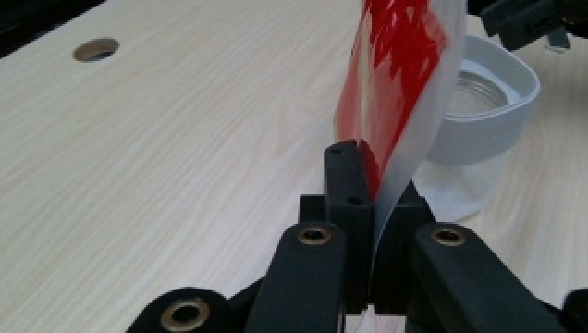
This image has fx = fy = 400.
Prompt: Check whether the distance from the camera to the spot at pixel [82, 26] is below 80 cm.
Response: Yep

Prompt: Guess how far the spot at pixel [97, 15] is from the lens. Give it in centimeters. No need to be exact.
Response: 53 cm

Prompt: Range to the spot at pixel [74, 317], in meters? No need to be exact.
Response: 0.25 m

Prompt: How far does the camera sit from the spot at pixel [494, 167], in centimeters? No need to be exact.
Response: 24 cm

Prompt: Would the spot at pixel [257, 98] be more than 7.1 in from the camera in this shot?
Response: Yep

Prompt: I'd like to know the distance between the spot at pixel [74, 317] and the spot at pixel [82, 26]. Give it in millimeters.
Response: 381 mm

